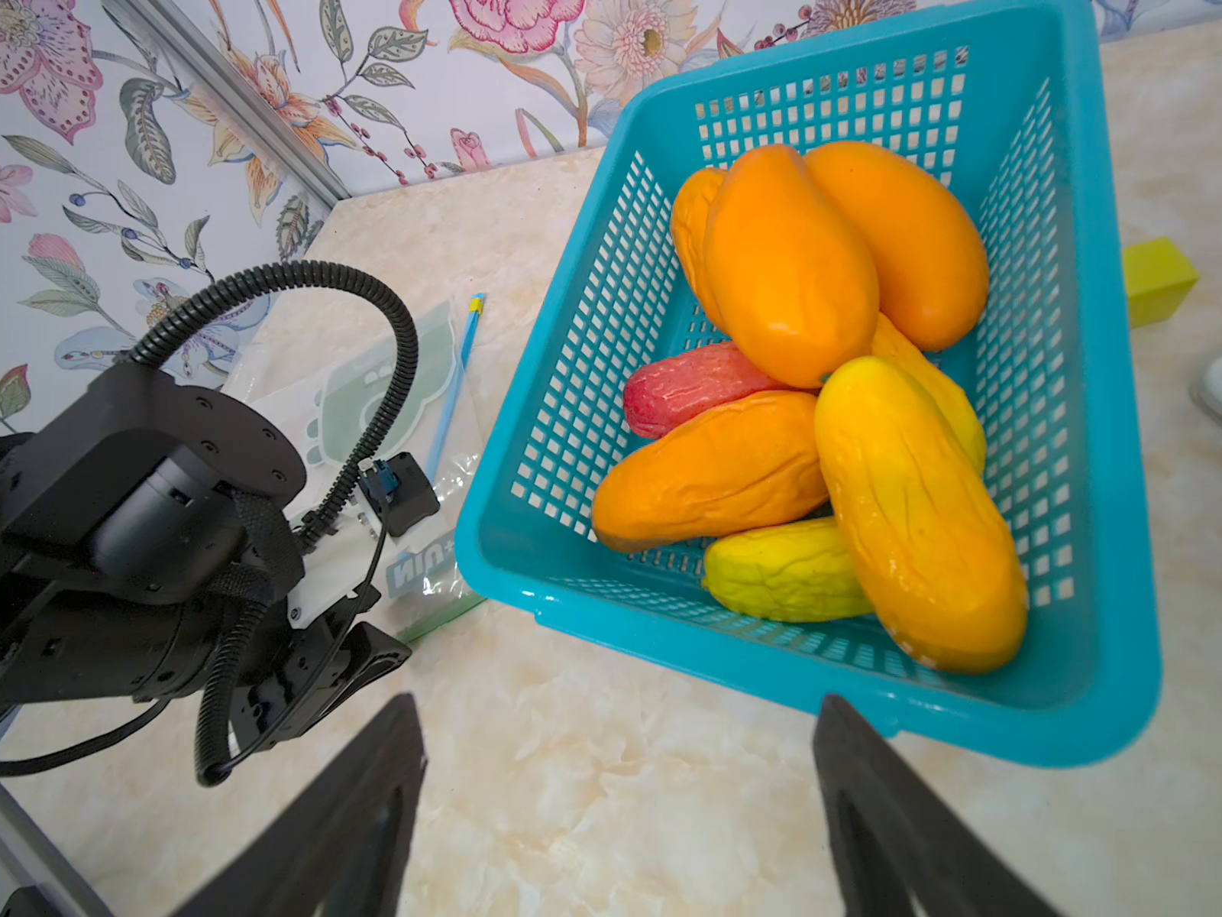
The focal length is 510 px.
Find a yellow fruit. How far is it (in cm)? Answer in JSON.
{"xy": [929, 542], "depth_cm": 18.4}
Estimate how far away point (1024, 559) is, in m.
0.197
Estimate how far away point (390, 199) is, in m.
0.682
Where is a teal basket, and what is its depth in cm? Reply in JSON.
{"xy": [971, 84], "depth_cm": 29.7}
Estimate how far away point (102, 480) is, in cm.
17.0
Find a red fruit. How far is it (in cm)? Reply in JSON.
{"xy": [706, 377], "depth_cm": 30.4}
